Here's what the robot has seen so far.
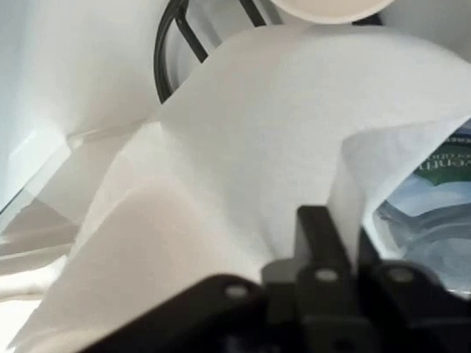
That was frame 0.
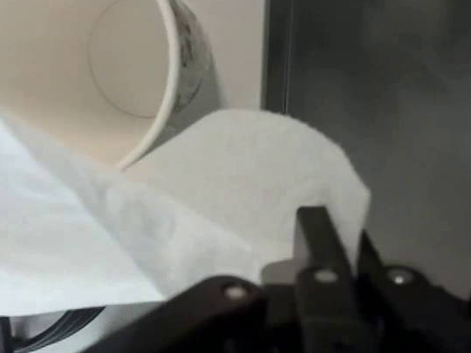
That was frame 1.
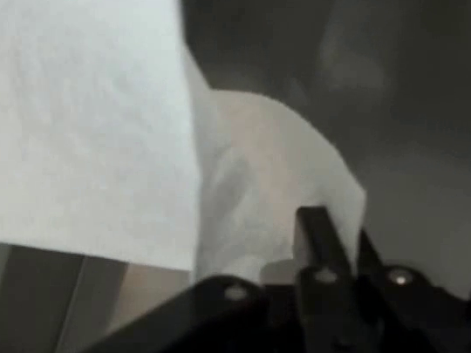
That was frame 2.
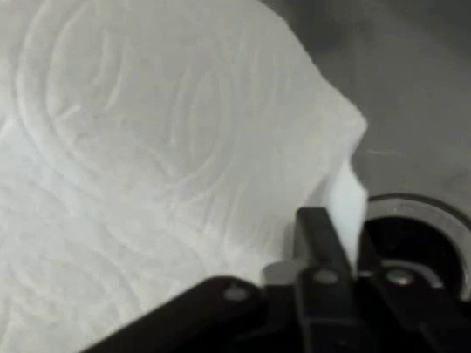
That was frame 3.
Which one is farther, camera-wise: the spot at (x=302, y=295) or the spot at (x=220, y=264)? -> The spot at (x=220, y=264)
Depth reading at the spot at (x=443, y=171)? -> 0.340 m
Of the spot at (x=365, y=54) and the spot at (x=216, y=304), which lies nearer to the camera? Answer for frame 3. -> The spot at (x=216, y=304)
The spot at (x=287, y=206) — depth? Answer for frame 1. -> 0.180 m
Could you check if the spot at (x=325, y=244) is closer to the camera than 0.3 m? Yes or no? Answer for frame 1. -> Yes
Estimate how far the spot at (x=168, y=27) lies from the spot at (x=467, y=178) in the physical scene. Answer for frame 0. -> 0.233 m
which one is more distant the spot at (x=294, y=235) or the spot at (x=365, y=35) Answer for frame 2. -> The spot at (x=365, y=35)
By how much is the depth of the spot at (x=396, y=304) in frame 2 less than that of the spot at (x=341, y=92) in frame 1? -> 0.368 m
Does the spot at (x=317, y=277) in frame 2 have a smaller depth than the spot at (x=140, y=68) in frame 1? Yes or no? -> Yes
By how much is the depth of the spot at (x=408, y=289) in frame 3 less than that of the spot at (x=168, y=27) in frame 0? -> 0.342 m
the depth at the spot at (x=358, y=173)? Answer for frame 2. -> 0.420 m
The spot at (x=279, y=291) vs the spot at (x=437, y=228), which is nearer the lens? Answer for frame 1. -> The spot at (x=279, y=291)
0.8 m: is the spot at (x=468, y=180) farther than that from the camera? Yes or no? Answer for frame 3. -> No
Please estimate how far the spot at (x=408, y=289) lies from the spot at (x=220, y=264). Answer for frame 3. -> 0.065 m
